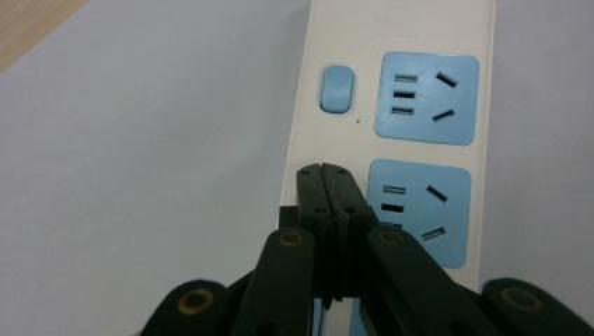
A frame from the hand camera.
On which side should I place a label so it stays clear of the blue socket panel seen at <420, 210>, right or left?
[1] right
[2] left
[2]
Rotate the picture 90 degrees clockwise: which edge, top or bottom, is the blue socket panel seen at <420, 210> now closer to?
[1] top
[2] bottom
[2]
